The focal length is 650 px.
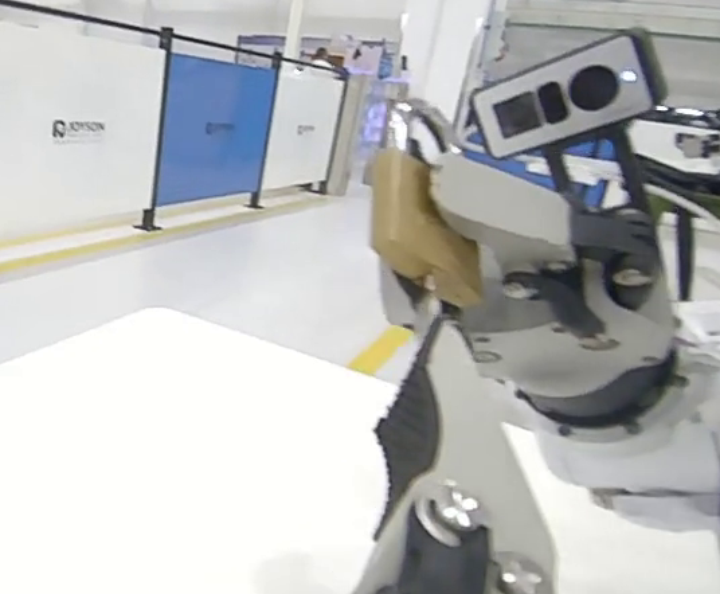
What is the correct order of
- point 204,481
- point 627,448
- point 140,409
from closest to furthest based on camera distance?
point 627,448, point 204,481, point 140,409

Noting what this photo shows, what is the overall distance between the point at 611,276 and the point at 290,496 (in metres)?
0.29

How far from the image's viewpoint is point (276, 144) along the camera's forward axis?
5.01 m

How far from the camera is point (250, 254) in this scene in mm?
3617

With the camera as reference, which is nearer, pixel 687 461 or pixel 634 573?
pixel 687 461

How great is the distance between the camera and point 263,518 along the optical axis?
475mm

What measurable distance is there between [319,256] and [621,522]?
134.09 inches

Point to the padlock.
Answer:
[414,226]

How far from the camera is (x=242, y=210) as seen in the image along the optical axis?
477.7 centimetres

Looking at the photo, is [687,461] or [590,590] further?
[590,590]

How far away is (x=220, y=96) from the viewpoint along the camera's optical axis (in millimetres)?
4149

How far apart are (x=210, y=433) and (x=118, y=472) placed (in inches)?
4.21

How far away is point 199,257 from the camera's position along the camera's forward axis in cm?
334.7

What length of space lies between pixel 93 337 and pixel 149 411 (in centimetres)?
16.2

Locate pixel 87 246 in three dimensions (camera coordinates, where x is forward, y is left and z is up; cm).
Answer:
(307.3, 132.9, 26.2)

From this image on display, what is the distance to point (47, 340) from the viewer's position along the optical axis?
6.612ft

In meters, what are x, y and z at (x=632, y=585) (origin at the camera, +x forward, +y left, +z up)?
(0.531, -0.185, -0.202)

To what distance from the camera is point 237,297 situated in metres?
2.92
